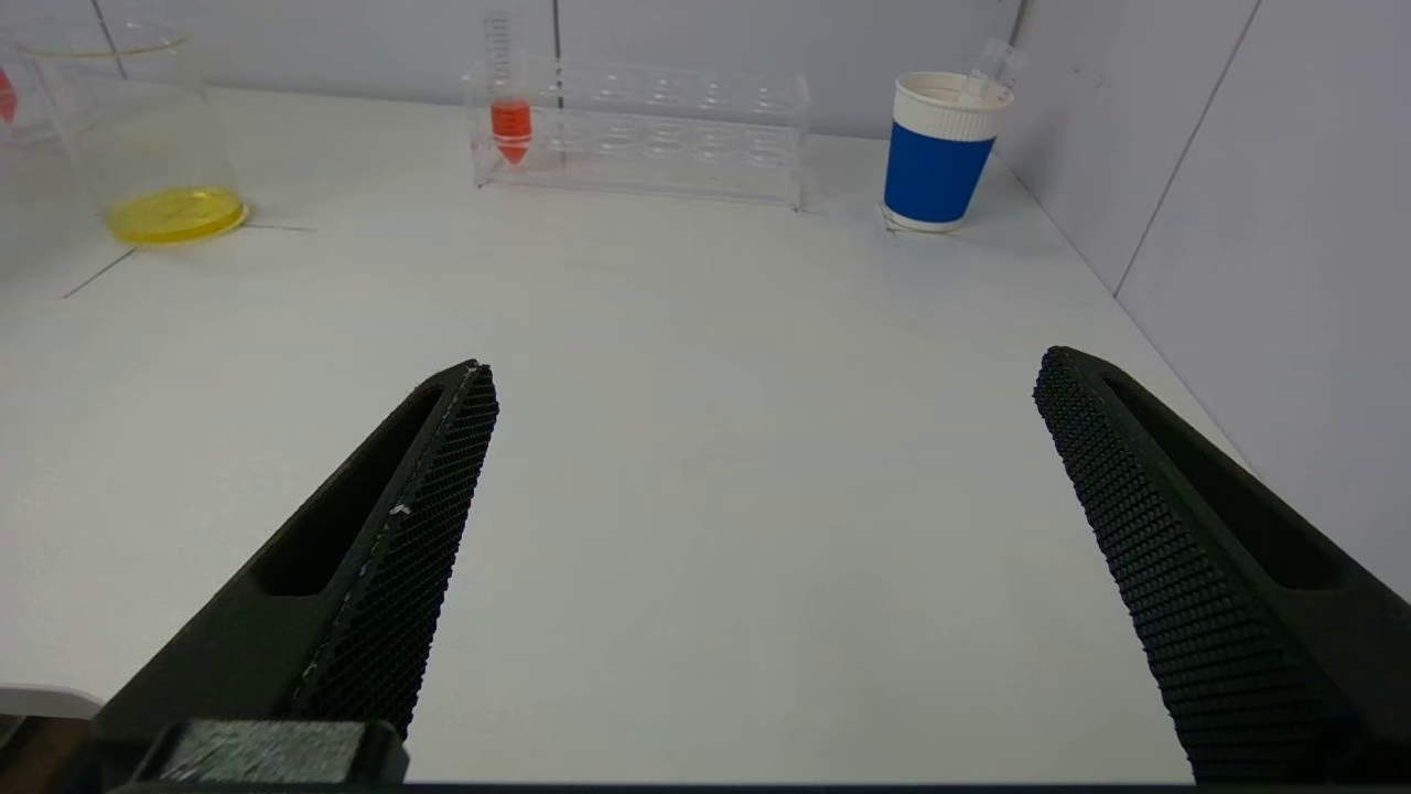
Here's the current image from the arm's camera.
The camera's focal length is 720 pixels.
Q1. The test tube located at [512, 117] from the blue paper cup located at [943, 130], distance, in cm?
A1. 29.2 centimeters

